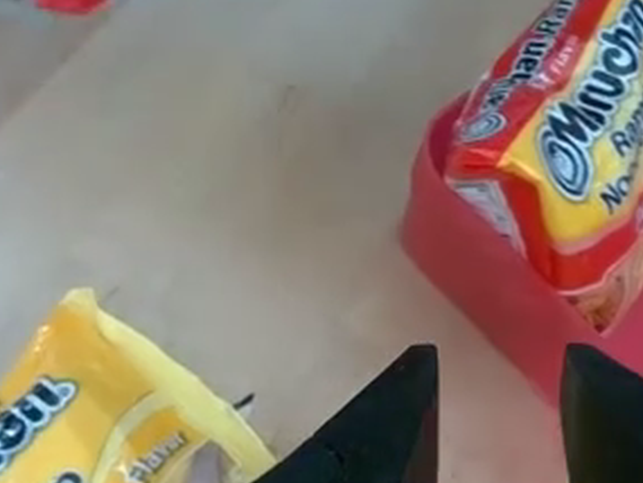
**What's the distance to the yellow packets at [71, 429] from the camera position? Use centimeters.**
The z-distance from the camera to the yellow packets at [71, 429] is 21.0 cm.

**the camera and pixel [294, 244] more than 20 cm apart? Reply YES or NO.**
YES

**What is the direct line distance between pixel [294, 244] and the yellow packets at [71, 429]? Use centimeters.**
Measured point to point, pixel [294, 244] and the yellow packets at [71, 429] are 10.2 cm apart.

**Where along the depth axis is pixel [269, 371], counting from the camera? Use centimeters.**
Along the camera's viewing axis, pixel [269, 371] is 25.7 cm out.

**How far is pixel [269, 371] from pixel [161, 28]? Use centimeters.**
The distance separating pixel [269, 371] and pixel [161, 28] is roughly 14.6 cm.

